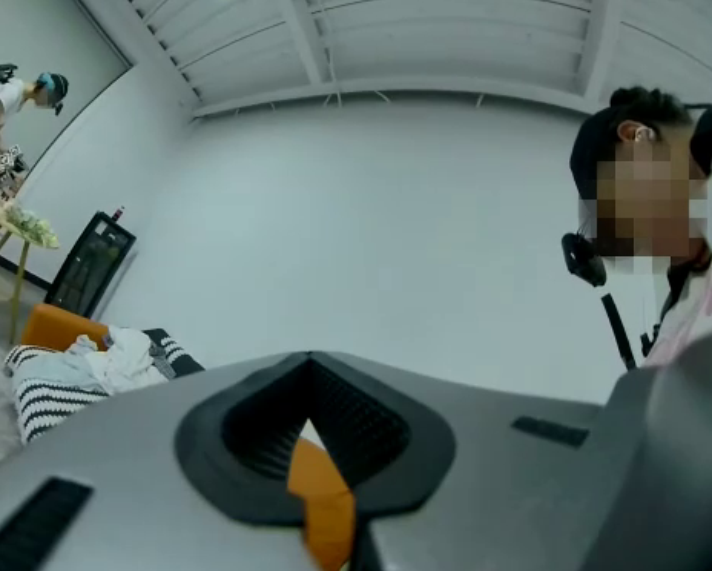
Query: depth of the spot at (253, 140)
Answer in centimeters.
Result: 138.1
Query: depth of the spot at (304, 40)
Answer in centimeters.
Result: 90.4
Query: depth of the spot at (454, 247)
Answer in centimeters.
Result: 88.3
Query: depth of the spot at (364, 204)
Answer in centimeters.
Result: 101.7
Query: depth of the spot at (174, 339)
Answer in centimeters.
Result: 92.1
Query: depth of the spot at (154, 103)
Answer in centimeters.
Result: 123.1
